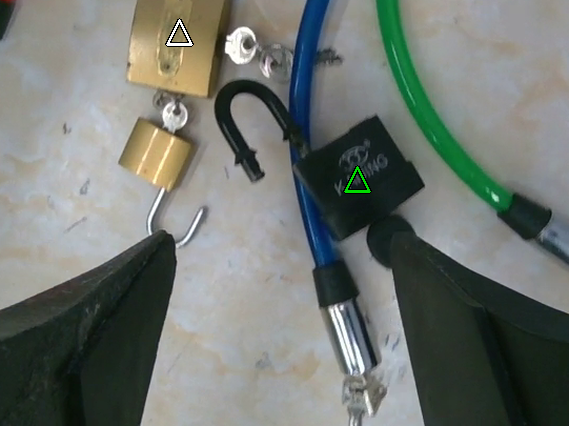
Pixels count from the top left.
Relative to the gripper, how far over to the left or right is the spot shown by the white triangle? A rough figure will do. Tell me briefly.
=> Looks like 6 centimeters to the left.
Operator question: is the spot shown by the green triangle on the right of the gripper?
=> Yes.
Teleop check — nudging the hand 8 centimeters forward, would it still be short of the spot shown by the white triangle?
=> Yes.
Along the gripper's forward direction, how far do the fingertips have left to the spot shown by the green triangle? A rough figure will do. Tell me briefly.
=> 7 centimeters ahead.
